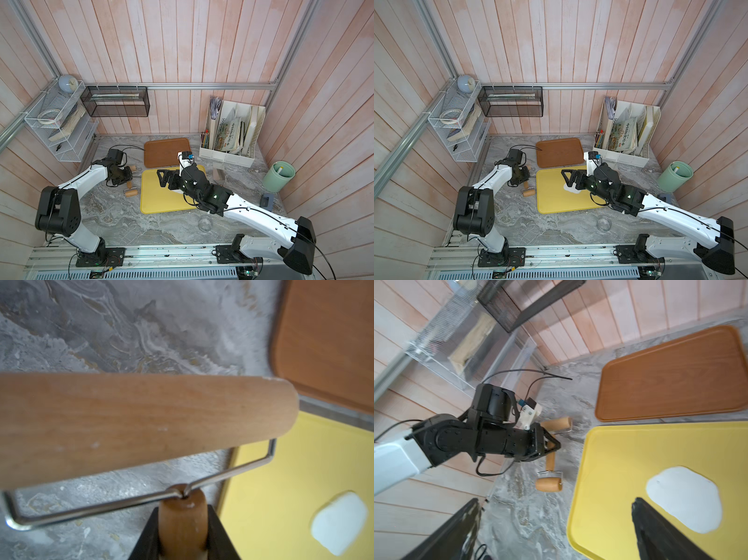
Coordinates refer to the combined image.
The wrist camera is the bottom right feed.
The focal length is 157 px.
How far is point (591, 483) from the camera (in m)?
0.384
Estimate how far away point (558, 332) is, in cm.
68.8
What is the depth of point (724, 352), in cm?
34.7
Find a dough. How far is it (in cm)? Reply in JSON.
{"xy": [685, 498], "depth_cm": 27.0}
